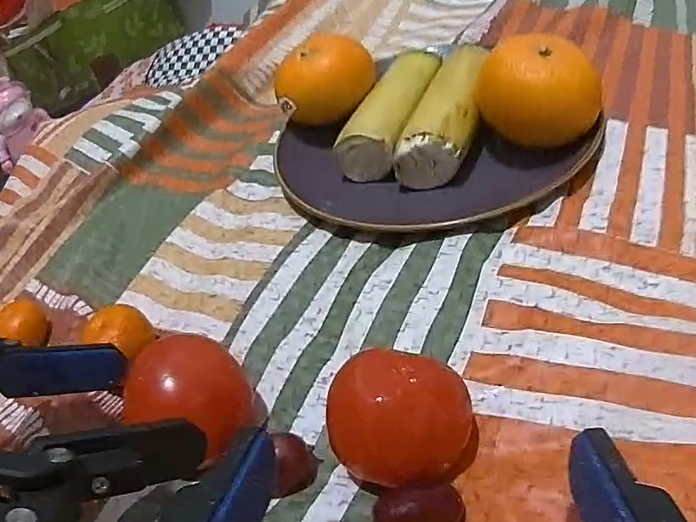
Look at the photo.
Q1. If you faced the camera, which of your ears, left or right, would be nearer to the pink toy?
A1. Right

Q2. For someone opposite the camera, to bring the pink toy closer to the red tomato at <398, 414>, should I say move it to your right or left?
A2. Left

Q3. Would the pink toy lead if the pink toy and the red tomato at <398, 414> got reeled in toward the camera together?
A3. No

Q4. Using top-left origin pixel coordinates, which of the red tomato at <398, 414> or the pink toy has the maximum vertical coordinate?
A4. The red tomato

Q5. If the camera's view of one object were obstructed by the other after lining them up, which would be doing the obstructing, the pink toy or the red tomato at <398, 414>?
A5. The red tomato

